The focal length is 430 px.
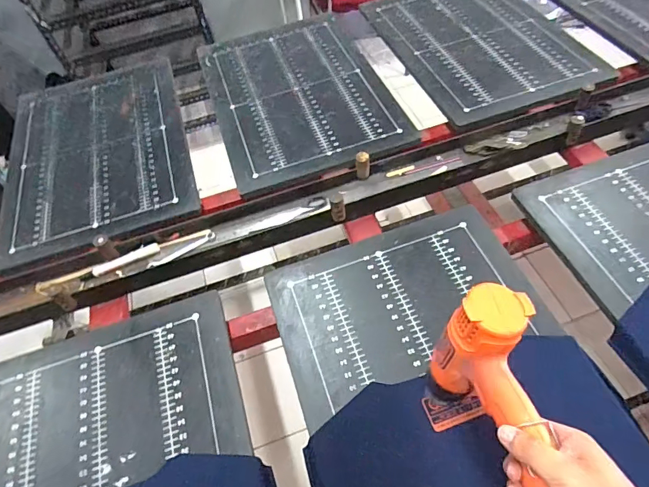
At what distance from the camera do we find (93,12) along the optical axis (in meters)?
2.131

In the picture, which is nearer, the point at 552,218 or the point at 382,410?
the point at 382,410

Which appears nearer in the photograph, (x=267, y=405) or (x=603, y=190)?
(x=603, y=190)

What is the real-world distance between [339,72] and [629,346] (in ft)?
2.802

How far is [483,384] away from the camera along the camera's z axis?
41.7 centimetres

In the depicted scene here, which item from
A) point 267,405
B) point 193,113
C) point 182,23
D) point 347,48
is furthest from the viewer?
point 193,113

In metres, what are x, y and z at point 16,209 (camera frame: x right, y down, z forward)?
(-0.651, -0.071, 0.921)

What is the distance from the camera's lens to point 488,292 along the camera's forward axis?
40.9 centimetres

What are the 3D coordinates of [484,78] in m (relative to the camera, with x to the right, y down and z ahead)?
(0.381, -0.391, 1.019)

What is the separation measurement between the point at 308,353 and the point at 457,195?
1.715ft

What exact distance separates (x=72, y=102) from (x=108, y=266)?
2.055 ft

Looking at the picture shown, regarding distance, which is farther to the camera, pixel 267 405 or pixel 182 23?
pixel 182 23

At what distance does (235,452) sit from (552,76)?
3.351 ft

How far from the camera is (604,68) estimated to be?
3.325ft

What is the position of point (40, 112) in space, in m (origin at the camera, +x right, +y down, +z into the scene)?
(-0.749, -0.344, 1.154)

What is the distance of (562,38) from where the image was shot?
1091 mm

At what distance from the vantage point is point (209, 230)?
81.0cm

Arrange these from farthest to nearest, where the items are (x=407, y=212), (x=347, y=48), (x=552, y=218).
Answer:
(x=407, y=212), (x=347, y=48), (x=552, y=218)

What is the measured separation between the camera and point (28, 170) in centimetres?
101.3

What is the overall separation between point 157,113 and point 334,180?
1.722 ft

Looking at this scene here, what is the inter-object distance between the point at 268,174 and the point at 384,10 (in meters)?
0.701

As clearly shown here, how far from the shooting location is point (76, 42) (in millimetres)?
2131

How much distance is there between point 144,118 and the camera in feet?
3.510
